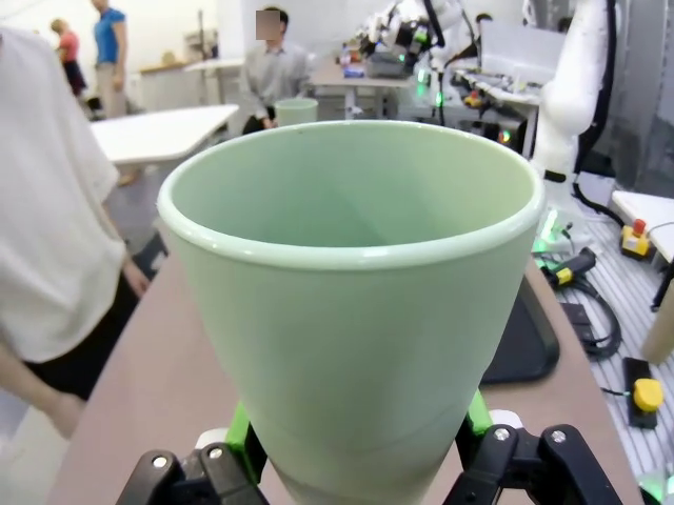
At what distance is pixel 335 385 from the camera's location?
6.5 cm

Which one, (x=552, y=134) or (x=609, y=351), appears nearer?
(x=609, y=351)

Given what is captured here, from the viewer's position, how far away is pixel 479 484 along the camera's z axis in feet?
0.249

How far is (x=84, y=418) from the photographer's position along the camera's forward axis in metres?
0.331

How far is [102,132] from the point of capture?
1.282m

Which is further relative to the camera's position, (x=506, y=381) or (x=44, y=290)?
(x=44, y=290)

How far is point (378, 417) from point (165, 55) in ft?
15.613

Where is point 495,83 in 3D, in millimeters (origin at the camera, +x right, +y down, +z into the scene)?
(1022, -1127, 2158)

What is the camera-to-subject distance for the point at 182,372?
39.5 centimetres

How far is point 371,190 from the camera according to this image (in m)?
0.116

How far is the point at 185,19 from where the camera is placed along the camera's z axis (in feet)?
11.453

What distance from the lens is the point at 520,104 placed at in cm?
212.6

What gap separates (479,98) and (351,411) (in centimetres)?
235.1

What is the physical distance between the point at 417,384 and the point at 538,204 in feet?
0.129

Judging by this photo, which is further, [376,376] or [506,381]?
[506,381]

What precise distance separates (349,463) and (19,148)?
57.5 cm

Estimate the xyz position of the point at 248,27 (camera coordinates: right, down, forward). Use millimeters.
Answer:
(-885, -2285, 3263)
